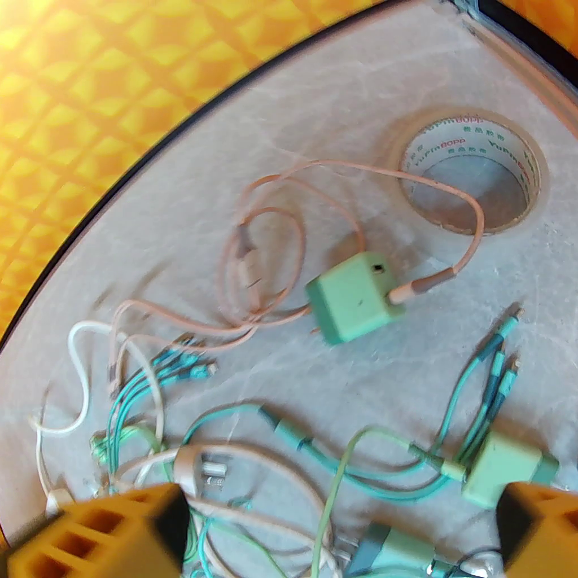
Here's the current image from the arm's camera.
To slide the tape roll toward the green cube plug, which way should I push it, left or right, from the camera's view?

left

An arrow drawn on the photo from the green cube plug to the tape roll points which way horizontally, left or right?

right

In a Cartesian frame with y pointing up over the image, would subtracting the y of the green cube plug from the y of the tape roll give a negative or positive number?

positive

